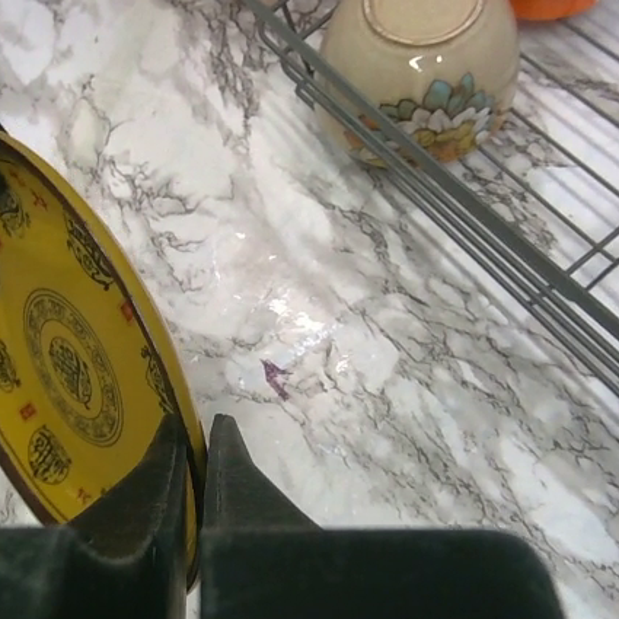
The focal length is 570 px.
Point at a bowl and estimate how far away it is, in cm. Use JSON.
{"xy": [431, 61], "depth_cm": 27.4}
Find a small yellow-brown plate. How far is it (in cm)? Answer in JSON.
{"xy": [58, 348], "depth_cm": 19.1}
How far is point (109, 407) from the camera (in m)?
0.180
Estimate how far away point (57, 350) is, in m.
0.192
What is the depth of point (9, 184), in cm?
16.0
